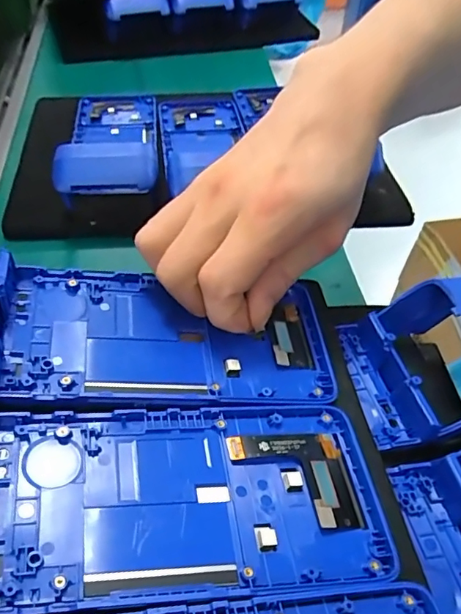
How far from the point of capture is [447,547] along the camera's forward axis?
22.0 centimetres

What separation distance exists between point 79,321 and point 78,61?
0.560 meters

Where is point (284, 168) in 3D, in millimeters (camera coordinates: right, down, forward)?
(22, -57, 229)

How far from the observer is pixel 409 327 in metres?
0.319

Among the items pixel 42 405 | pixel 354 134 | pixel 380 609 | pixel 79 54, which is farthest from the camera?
pixel 79 54

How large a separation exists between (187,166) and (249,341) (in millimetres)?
182

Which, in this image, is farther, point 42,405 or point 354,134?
point 354,134

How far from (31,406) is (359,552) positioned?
0.488ft

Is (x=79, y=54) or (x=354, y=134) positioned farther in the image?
(x=79, y=54)

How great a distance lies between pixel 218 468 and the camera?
0.202m

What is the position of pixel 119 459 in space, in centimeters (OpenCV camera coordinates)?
(-4.7, 6.4, 19.4)

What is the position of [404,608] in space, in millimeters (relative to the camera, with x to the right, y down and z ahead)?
(65, 113, 176)

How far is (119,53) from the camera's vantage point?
0.692m

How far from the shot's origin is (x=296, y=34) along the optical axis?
0.754 metres

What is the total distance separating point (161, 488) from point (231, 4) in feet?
2.268

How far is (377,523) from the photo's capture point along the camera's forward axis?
0.658 feet

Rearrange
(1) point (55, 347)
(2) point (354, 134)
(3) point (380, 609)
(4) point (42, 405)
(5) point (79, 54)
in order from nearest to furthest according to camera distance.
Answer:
(3) point (380, 609)
(4) point (42, 405)
(1) point (55, 347)
(2) point (354, 134)
(5) point (79, 54)

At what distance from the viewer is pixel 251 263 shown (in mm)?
223

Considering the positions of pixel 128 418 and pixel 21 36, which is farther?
pixel 21 36

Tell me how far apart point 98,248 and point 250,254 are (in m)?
0.221

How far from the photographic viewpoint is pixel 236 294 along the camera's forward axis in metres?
0.227

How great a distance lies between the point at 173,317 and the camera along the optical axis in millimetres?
258
